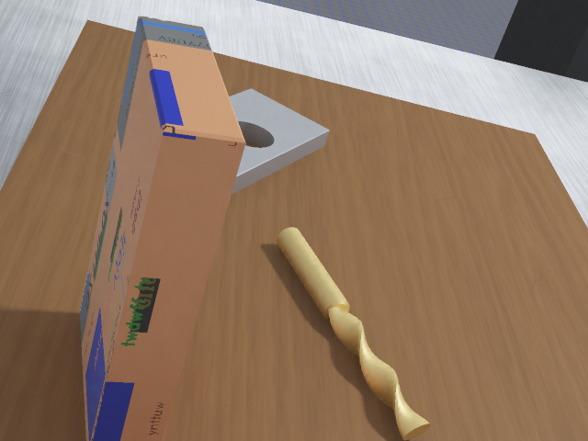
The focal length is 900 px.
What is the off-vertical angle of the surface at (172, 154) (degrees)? 0 degrees
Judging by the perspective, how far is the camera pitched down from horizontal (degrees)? 30 degrees
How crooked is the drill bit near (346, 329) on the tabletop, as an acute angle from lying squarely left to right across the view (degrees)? 66 degrees
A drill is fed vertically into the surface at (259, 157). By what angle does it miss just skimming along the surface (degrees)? 89 degrees
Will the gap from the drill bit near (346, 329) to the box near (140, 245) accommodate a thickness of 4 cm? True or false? True
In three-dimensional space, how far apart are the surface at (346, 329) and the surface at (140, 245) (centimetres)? 14 cm
